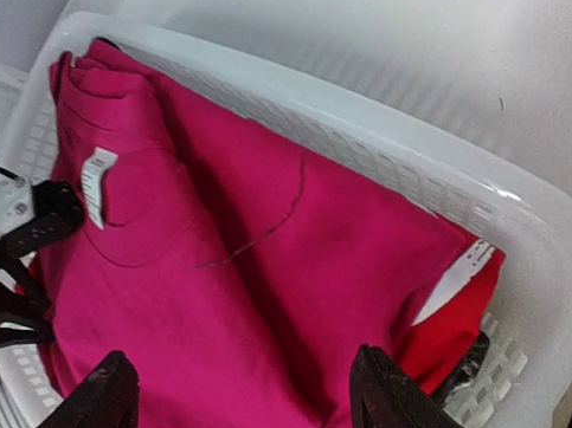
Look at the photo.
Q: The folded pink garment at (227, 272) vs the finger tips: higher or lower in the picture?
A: Higher.
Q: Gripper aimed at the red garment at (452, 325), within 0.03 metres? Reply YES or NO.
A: NO.
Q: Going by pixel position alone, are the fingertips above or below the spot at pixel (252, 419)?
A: Above.
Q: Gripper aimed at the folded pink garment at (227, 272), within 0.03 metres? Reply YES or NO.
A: YES.
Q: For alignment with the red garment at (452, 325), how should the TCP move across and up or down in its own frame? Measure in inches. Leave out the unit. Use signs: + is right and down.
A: (3.0, 0.8)
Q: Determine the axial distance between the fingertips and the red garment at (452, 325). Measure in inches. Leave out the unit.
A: 1.1
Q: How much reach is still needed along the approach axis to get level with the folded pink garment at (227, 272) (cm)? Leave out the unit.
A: 5.9
